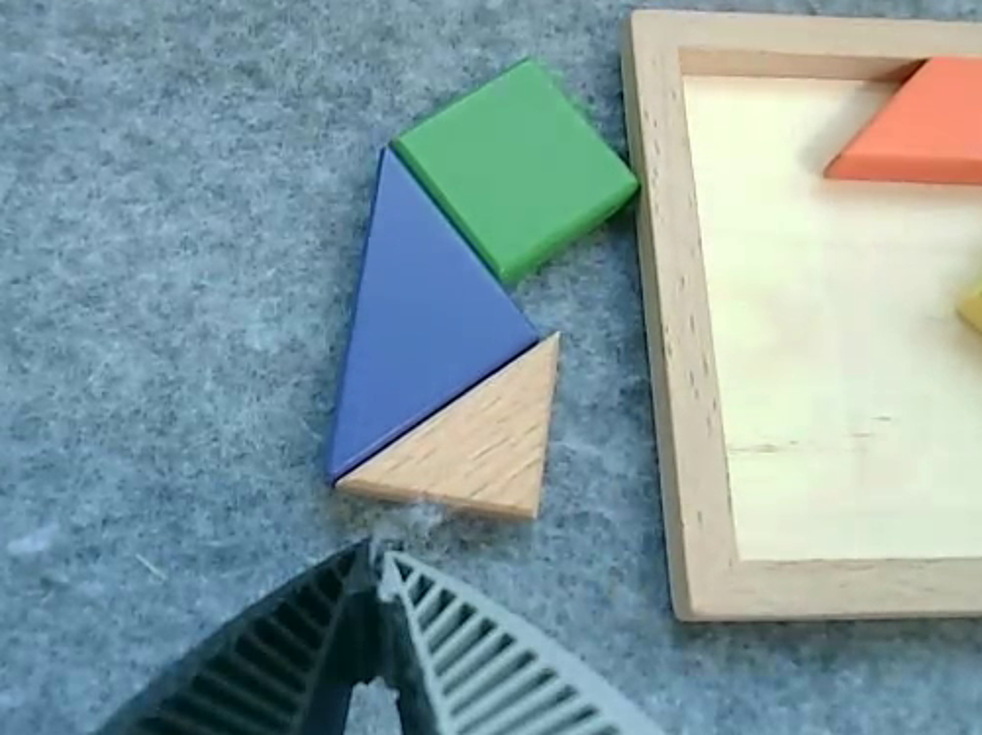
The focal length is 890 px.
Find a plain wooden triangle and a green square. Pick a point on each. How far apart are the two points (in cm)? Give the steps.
Plain wooden triangle: pixel (473, 453), depth ≈ 14.5 cm
Green square: pixel (514, 163), depth ≈ 16.0 cm
Difference across the image ≈ 5.2 cm
Depth difference = 16.0 - 14.5 = 1.5 cm
Straight-line distance = sqrt(difference across the image^2 + depth difference^2) = sqrt(5.2^2 + 1.5^2) = 5.4 cm
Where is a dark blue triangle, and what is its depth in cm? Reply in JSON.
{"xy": [422, 318], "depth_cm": 15.2}
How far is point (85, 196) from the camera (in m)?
0.157
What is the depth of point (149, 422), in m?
0.147
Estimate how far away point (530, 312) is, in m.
0.161
